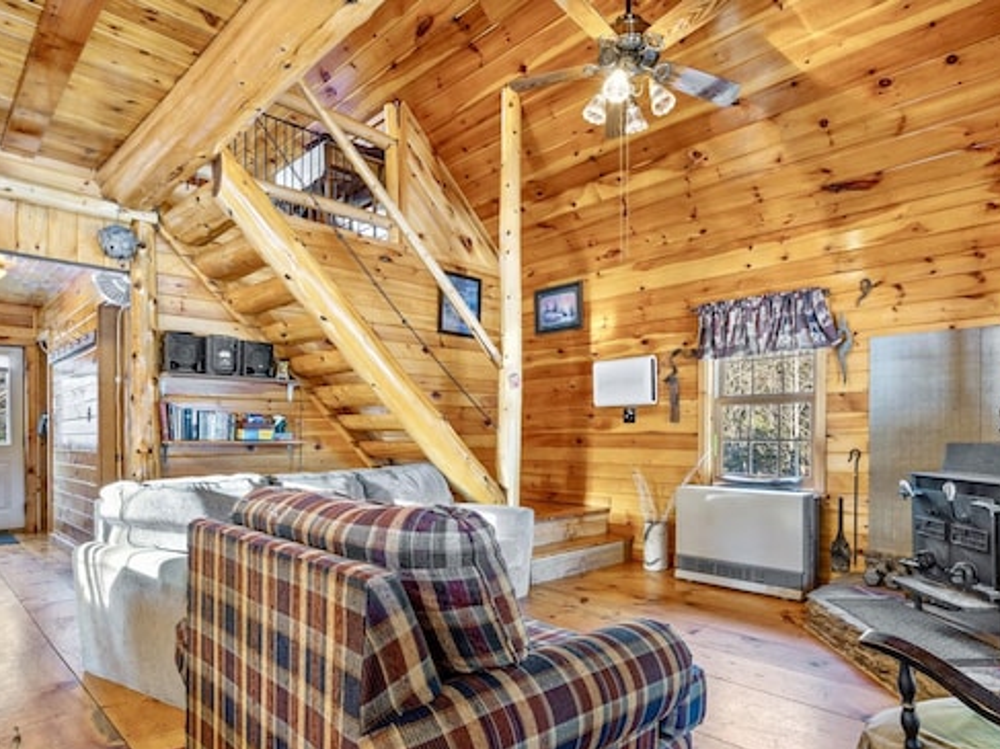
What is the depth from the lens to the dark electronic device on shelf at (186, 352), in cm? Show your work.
Opposite edges: (161, 352), (205, 352)
True size across the view ≈ 29.2 cm
Size in the image = 205 - 161 = 44 px
Focal length ≈ 630 px
Distance from the camera = focal length × true size / size in the image = 630 × 29.2 / 44 = 418.1 cm
